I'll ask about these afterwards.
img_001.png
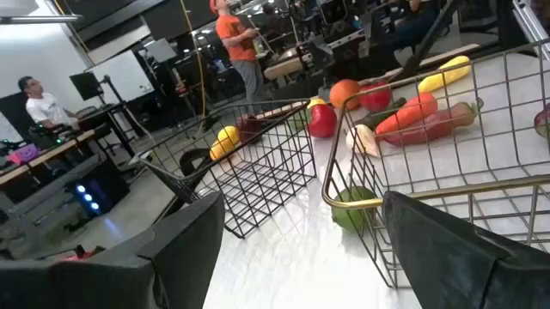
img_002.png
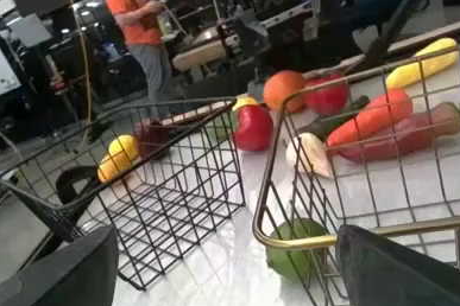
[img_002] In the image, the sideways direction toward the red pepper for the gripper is right.
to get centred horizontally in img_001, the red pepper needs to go left.
